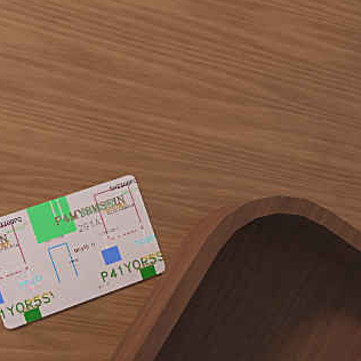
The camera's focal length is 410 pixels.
The spot at (212, 336) is how far from the card located at (68, 250)? -> 0.088 m
depth of the card located at (68, 250) -> 0.201 m
Give me the depth of the spot at (80, 353). -> 0.197 m
What's the z-distance of the spot at (10, 287) from the camera? -> 0.192 m
